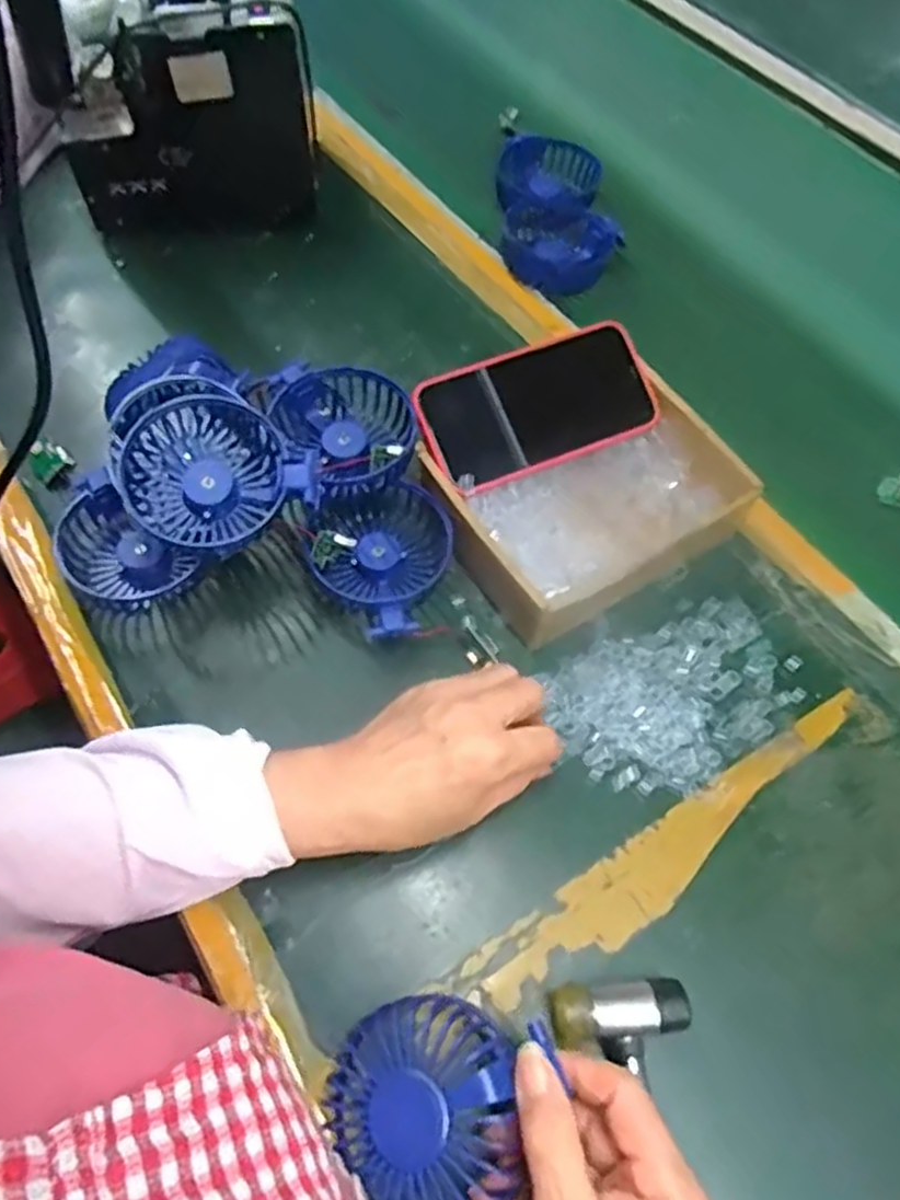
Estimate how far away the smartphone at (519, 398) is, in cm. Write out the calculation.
Opposite edges: (425, 445), (640, 365)
Actual span parallel to the image plane: about 14.9 cm
Span in pixels = sqrt((640 - 425)^2 + (445 - 365)^2) = 229 px
Focal length: about 770 px
Depth = focal length * actual span / span in pixels = 770 * 14.9 / 229 = 50.1 cm
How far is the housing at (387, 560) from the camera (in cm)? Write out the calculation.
Opposite edges: (397, 481), (396, 637)
Actual span parallel to the image plane: about 9.9 cm
Span in pixels = sqrt((397 - 396)^2 + (637 - 481)^2) = 156 px
Depth = focal length * actual span / span in pixels = 770 * 9.9 / 156 = 48.9 cm
